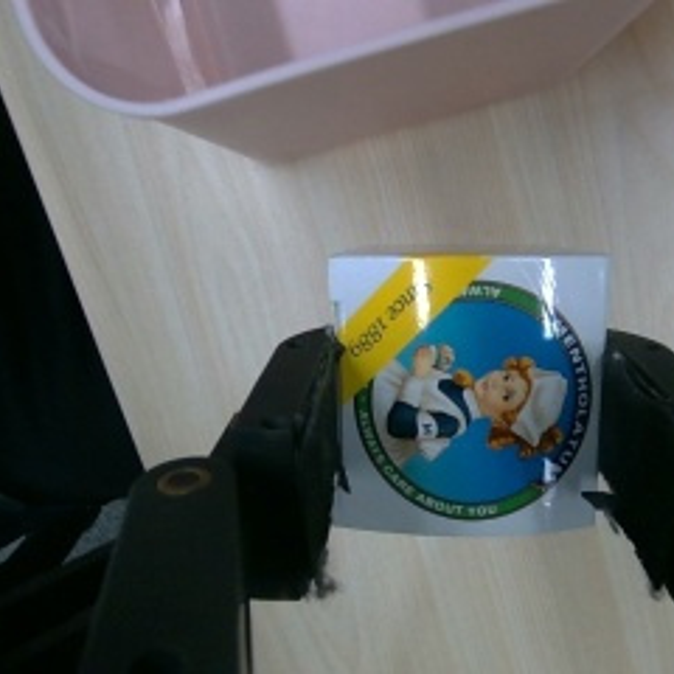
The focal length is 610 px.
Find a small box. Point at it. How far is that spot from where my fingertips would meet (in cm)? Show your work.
Where the fingertips would meet: at (460, 372), depth ≈ 11.2 cm
Small box: at (473, 329), depth ≈ 9.3 cm
Forward = object depth - fingertip depth = 9.3 - 11.2 = -1.9 cm
Right of the fingertips ≈ 0.0 cm
Down from the fingertips ≈ -0.8 cm
Straight-line distance = √(forward² + right² + down²) = √((-1.9)² + 0.0² + (-0.8)²) = 2.1 cm
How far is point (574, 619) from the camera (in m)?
0.285
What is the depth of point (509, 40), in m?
0.144
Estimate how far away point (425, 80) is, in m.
0.161
